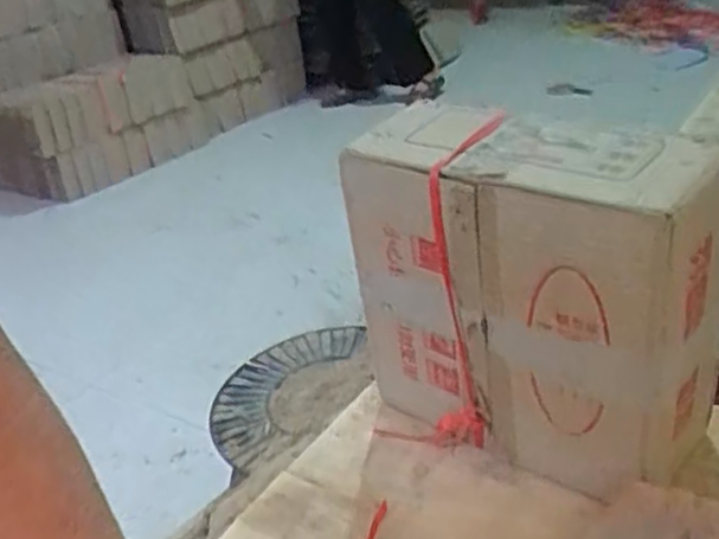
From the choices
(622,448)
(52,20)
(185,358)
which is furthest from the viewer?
(52,20)

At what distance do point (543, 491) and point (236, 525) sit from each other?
26.3 cm

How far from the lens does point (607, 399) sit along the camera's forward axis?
0.609 metres

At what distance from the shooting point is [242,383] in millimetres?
877

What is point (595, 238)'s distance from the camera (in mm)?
532

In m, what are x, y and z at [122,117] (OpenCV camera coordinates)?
(-0.751, -0.481, 2.531)

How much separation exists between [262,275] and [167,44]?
3.486 feet

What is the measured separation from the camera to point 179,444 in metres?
1.355

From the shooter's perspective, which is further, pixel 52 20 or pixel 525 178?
pixel 52 20

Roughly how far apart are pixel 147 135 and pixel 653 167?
2.151 metres

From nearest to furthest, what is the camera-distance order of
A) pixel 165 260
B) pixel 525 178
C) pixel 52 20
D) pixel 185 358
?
pixel 525 178 < pixel 185 358 < pixel 165 260 < pixel 52 20

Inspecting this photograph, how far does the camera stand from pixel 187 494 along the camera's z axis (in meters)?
1.318

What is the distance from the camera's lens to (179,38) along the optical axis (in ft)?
8.460

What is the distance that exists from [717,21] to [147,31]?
1.788m

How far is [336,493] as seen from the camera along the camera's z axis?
0.706 m

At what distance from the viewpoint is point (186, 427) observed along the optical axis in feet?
4.499

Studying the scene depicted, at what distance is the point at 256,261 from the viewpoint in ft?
6.310

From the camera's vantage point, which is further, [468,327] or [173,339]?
[173,339]

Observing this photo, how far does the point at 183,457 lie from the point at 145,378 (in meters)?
0.252

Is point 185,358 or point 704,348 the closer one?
point 704,348

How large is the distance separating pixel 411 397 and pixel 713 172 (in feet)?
1.108

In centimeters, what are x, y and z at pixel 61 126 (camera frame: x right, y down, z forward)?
(-94.4, -45.3, 252.2)

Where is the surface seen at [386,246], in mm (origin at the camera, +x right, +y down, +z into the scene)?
(22, -19, 660)
